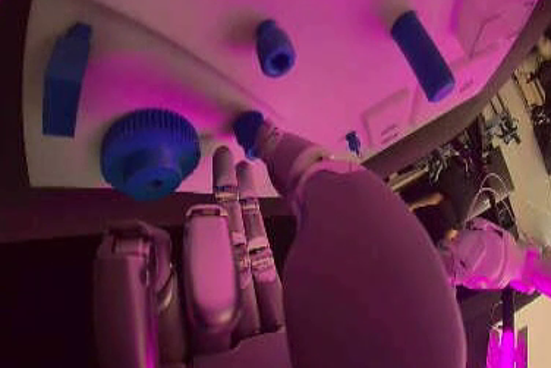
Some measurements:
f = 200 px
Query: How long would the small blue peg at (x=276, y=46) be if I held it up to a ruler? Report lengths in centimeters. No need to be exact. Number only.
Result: 2
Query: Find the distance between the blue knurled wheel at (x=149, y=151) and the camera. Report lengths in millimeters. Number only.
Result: 86
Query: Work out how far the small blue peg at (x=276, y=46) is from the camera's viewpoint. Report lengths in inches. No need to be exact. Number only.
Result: 2
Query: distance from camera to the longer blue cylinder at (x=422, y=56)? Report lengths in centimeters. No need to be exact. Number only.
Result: 7
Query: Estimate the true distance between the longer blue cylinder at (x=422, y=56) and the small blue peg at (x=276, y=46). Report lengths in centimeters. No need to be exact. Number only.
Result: 7
